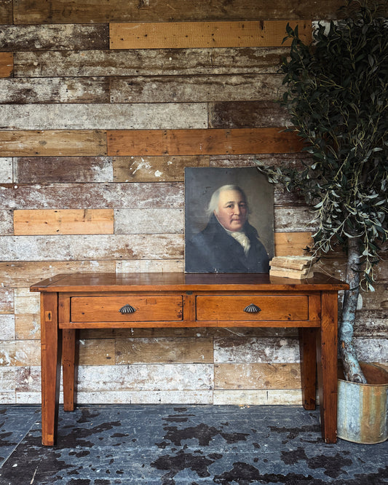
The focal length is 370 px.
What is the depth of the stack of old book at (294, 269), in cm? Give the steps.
Edge pixels: (269, 268), (312, 268)
Actual size ≈ 25.4 cm
Size in pixels = 312 - 269 = 43 px
Distance = focal length × actual size / size in pixels = 370 × 25.4 / 43 = 218.6 cm
